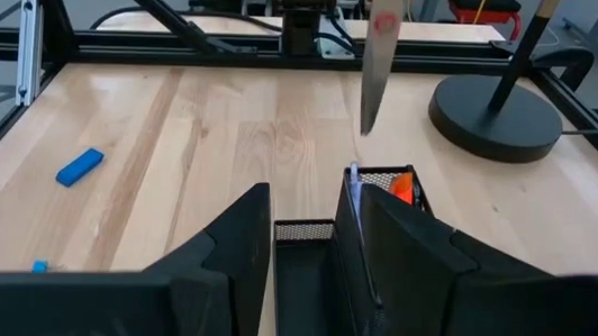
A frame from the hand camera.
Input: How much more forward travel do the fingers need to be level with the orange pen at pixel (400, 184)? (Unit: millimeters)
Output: 136 millimeters.
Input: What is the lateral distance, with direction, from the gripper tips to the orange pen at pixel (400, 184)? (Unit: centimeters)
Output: 8 centimeters right.
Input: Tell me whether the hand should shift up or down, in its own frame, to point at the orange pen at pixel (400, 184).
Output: Down.
